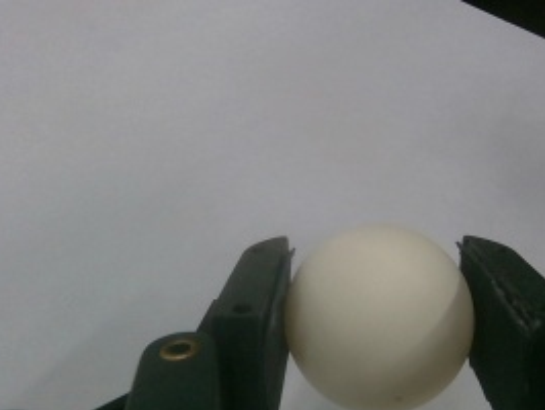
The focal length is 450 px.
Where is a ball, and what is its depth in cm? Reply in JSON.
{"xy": [380, 316], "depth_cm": 7.0}
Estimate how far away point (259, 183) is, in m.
0.213
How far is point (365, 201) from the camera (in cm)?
22.0
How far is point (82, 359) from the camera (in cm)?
14.7
